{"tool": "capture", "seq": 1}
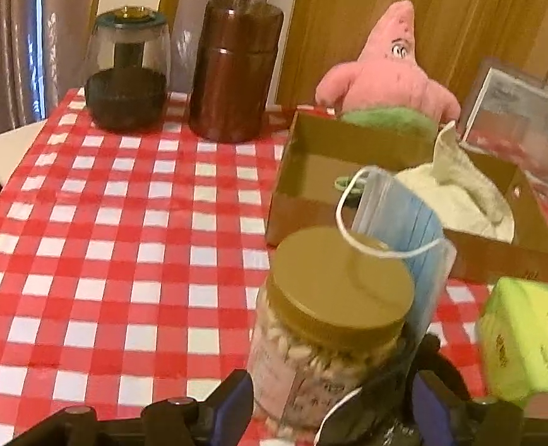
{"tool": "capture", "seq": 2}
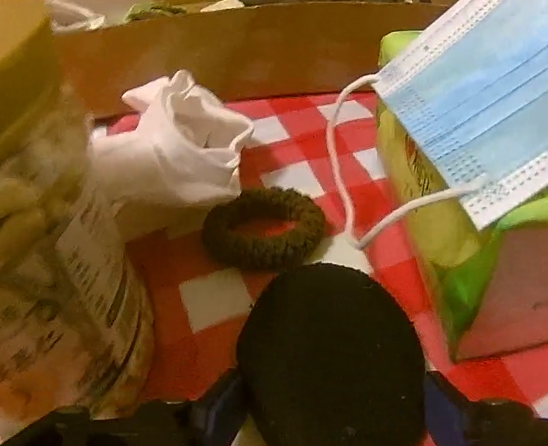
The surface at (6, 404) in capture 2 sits 12.2cm from the camera.
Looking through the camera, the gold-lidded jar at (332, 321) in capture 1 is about 25.9cm away.
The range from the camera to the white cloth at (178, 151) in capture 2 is 18.8cm.
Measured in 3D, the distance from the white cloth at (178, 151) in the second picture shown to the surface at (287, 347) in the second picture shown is 9.6cm.
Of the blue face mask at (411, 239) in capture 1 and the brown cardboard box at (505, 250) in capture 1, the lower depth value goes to the blue face mask.
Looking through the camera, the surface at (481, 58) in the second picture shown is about 14.8cm away.
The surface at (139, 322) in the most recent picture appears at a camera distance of 16.9cm.
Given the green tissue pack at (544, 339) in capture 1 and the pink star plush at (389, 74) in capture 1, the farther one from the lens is the pink star plush.
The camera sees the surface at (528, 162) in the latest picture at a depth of 11.9cm.
